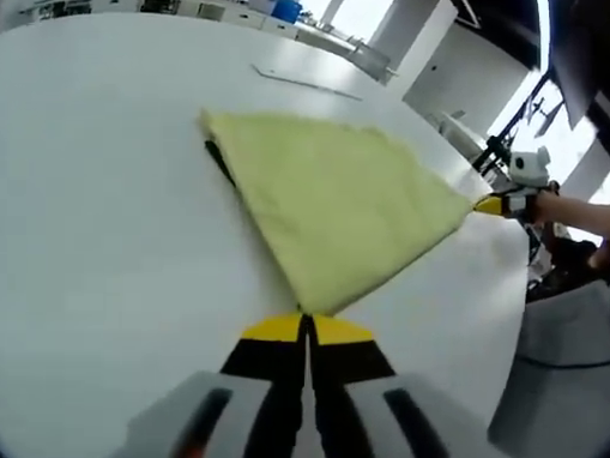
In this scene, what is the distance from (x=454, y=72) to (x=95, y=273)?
18.980 feet

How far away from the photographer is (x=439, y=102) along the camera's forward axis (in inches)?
165.50

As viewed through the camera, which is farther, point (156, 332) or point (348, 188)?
point (348, 188)

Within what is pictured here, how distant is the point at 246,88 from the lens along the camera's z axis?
0.321m

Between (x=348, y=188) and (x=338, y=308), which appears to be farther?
(x=348, y=188)

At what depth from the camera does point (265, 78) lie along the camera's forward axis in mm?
380

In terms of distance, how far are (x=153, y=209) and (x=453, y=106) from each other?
552.4 centimetres

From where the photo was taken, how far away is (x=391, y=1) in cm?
363.6

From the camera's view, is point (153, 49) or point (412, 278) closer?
point (412, 278)

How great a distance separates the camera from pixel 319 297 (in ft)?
0.507

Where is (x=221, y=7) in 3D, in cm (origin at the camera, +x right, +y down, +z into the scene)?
(-76.2, -195.2, 150.9)

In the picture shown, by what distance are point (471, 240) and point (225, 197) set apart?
35.0 cm

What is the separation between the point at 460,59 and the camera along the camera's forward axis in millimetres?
3543

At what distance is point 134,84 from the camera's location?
0.713ft

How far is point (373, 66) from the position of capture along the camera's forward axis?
2.488 meters

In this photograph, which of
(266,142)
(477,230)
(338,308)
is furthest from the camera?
(477,230)

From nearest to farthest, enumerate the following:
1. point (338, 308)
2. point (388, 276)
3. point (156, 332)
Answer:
point (156, 332)
point (338, 308)
point (388, 276)

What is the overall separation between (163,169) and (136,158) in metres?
0.027

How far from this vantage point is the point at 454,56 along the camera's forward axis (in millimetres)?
3609

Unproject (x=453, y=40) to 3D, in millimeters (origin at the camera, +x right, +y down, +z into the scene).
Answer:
(3157, -3866, 3472)

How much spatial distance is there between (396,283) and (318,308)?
0.084m

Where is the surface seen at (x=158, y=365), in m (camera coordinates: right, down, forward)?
(-0.070, 0.067, 0.094)

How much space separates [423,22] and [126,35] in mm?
4665
